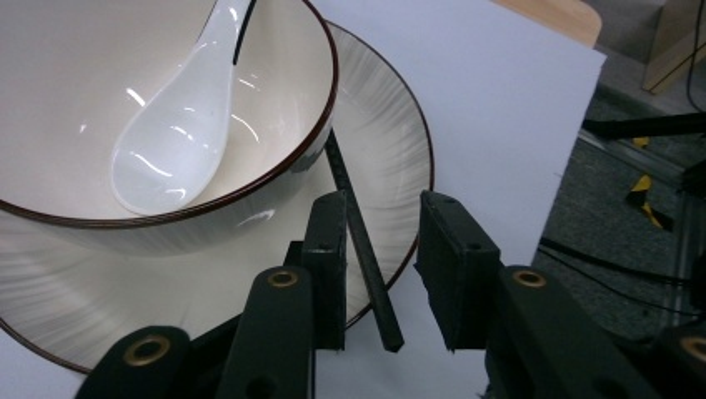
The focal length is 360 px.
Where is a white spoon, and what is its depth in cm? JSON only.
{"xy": [178, 142], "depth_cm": 14.0}
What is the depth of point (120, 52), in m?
0.141
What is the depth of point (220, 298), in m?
0.141
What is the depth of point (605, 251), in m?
0.898
